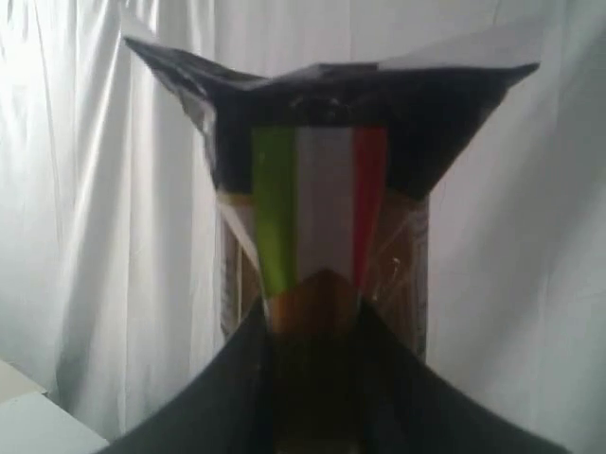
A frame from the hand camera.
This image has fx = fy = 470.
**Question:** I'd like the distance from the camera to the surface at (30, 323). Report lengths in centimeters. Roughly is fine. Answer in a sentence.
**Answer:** Looking through the camera, the surface at (30, 323) is about 126cm away.

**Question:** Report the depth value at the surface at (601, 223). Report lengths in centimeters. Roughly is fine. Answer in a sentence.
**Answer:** The camera sees the surface at (601, 223) at a depth of 49cm.

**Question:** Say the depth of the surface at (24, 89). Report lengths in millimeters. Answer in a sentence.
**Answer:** The surface at (24, 89) appears at a camera distance of 1210mm.

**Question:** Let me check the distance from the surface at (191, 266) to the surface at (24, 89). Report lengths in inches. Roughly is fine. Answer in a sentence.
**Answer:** The surface at (24, 89) lies at a distance from the surface at (191, 266) of about 29in.

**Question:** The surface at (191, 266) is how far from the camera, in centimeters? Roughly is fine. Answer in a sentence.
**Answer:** From the lens, the surface at (191, 266) is about 88cm away.

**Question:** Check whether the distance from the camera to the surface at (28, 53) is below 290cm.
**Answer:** Yep

